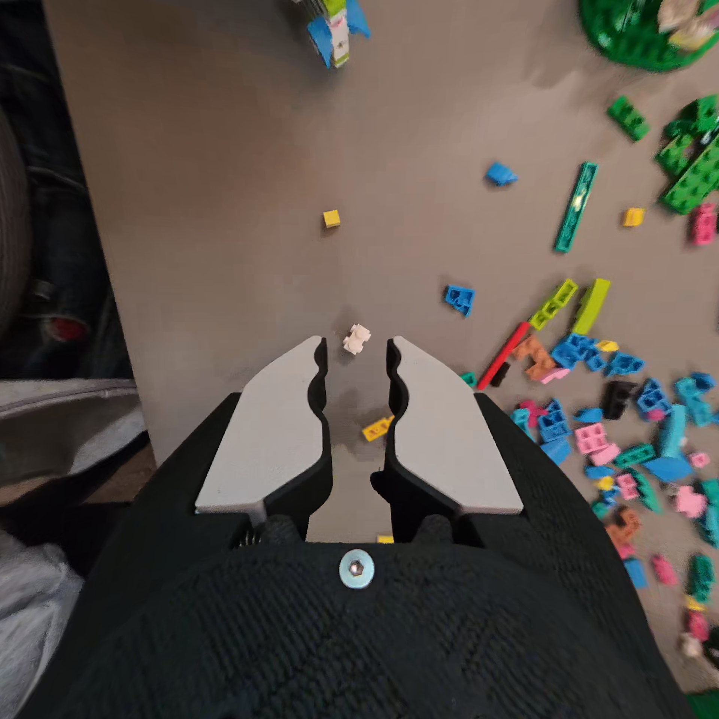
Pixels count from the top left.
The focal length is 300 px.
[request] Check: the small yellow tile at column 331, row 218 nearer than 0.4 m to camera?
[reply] Yes
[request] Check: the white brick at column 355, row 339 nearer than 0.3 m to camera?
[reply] Yes
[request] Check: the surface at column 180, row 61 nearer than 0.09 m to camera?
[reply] No
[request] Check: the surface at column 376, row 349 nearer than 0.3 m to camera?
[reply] Yes
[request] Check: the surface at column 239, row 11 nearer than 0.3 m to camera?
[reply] Yes
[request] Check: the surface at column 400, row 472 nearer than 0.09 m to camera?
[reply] Yes
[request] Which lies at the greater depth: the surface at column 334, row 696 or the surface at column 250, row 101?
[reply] surface at column 250, row 101
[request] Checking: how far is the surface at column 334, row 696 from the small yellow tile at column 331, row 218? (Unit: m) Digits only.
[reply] 0.175
